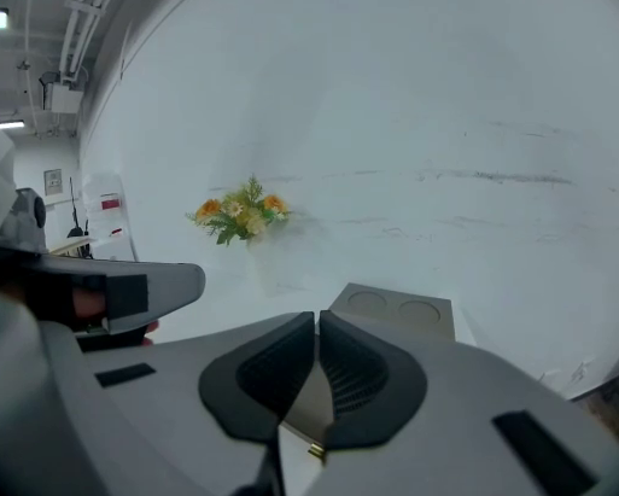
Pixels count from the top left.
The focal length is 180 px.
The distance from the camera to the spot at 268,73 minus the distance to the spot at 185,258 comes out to -37.8 cm.
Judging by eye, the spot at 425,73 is 22.5 cm from the camera.
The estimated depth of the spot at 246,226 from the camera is 36.9 cm.
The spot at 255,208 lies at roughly 38.8 cm from the camera.
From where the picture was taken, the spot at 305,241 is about 45.6 cm away.
